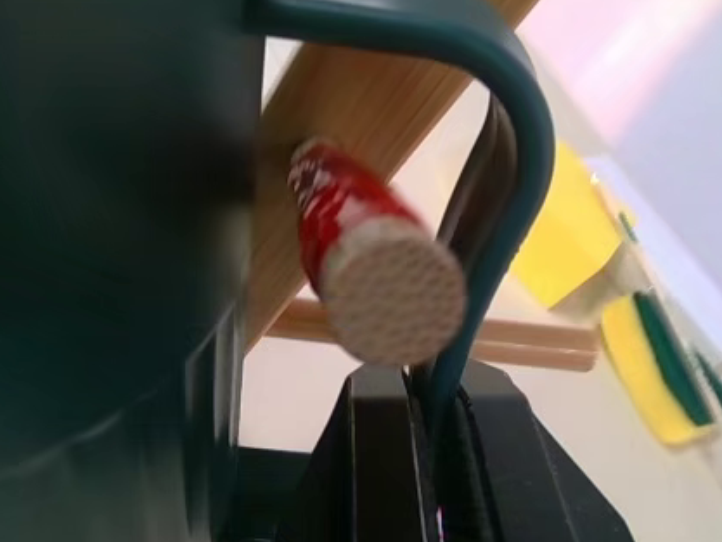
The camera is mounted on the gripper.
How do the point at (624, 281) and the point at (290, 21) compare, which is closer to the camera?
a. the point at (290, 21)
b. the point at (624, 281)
a
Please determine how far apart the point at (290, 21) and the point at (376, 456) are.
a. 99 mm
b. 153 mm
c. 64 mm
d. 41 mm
d
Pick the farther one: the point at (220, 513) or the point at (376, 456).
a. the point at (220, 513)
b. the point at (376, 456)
a
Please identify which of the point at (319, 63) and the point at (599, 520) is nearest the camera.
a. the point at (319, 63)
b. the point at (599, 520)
b
